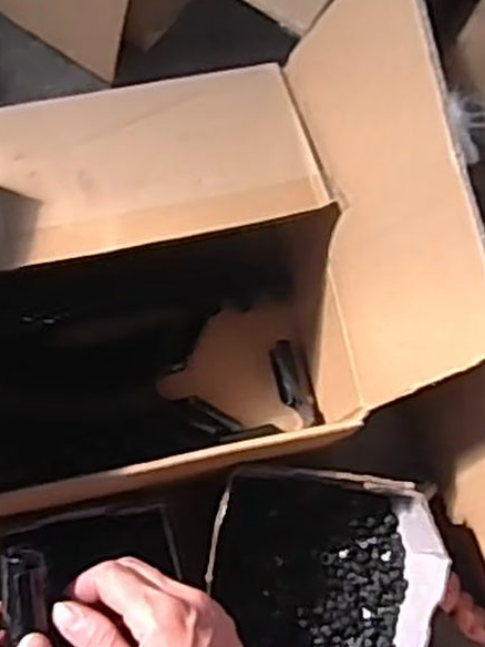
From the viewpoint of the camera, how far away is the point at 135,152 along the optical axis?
23.99 inches

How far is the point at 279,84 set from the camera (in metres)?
0.646

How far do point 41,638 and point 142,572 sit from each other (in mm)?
63

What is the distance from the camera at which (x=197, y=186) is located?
59.5 centimetres

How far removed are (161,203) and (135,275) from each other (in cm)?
15.1

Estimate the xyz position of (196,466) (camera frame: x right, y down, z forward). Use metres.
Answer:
(-0.032, 0.101, 0.598)

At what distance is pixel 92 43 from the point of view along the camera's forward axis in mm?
749

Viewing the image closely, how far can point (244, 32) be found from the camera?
78.0cm

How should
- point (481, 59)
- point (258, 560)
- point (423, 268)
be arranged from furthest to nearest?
point (481, 59), point (258, 560), point (423, 268)

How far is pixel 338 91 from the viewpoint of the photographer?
0.603 metres

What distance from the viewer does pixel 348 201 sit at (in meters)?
0.596

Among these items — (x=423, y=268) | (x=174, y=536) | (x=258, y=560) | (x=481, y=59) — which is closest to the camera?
(x=423, y=268)

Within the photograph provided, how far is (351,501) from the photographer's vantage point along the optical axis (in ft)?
2.239

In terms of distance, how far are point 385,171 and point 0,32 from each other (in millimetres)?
420

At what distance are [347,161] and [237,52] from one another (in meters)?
0.245

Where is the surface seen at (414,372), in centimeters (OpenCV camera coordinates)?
(10.8, 3.2, 54.9)

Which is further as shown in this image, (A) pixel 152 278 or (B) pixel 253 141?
(A) pixel 152 278

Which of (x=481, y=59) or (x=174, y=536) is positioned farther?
(x=481, y=59)

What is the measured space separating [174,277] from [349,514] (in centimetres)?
24.4

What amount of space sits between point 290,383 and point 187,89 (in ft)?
0.784

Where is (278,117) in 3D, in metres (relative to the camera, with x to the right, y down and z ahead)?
(0.024, -0.142, 0.627)

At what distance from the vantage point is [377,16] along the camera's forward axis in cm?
56.2
